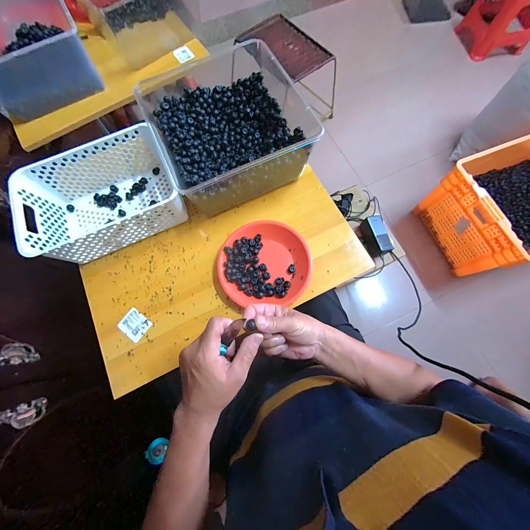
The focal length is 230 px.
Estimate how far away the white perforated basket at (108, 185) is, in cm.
50.4
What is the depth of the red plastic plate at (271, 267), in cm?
49.0
